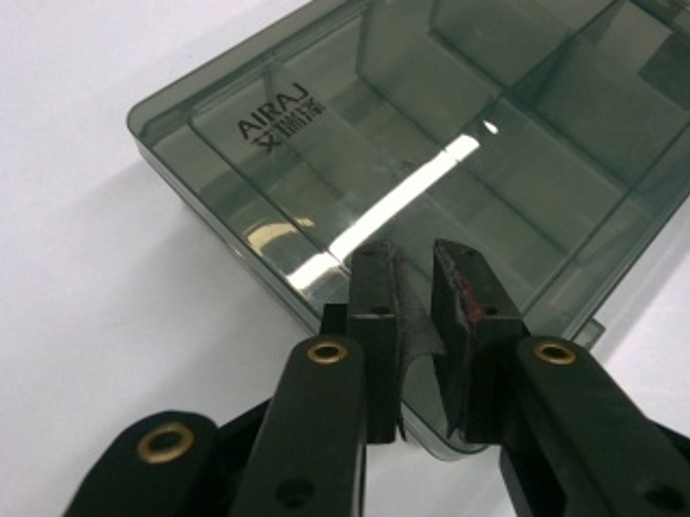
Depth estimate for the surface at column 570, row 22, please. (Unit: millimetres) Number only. 178
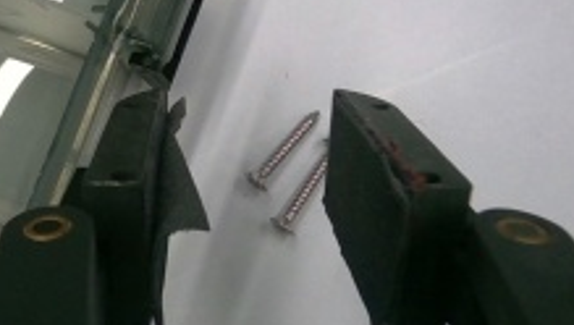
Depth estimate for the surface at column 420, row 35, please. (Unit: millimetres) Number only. 151
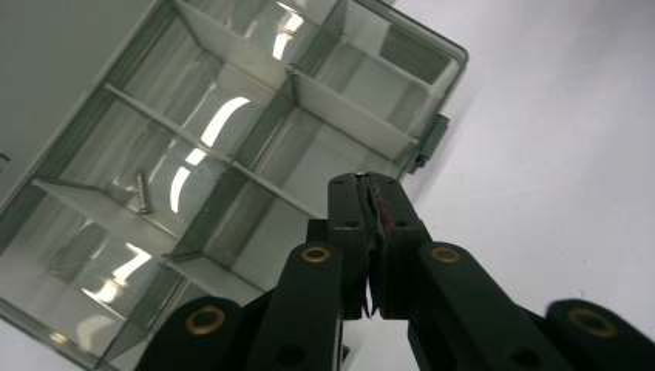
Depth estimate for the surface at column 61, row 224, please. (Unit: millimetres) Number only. 171
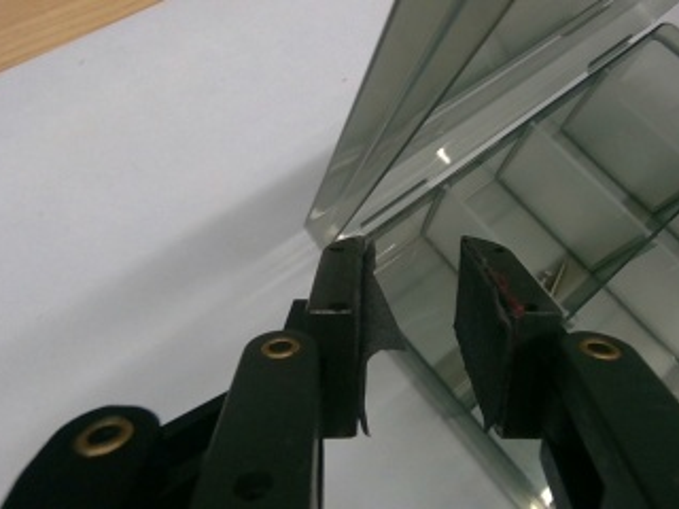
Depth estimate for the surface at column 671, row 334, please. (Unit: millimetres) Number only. 181
